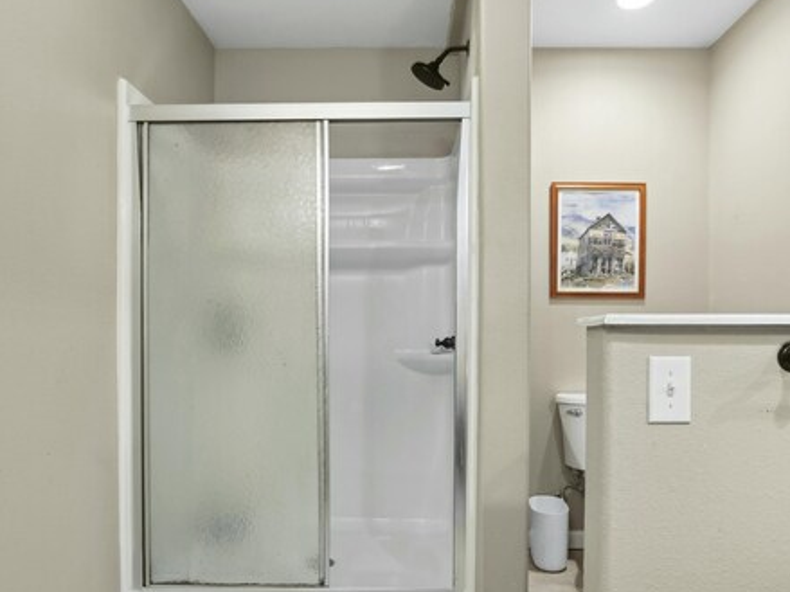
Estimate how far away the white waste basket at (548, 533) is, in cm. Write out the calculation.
Opposite edges: (547, 494), (547, 572)
True span ≈ 34.2 cm
Span in pixels = 572 − 494 = 78 px
Focal length ≈ 560 px
Depth = focal length × true span ÷ span in pixels = 560 × 34.2 ÷ 78 = 245.5 cm
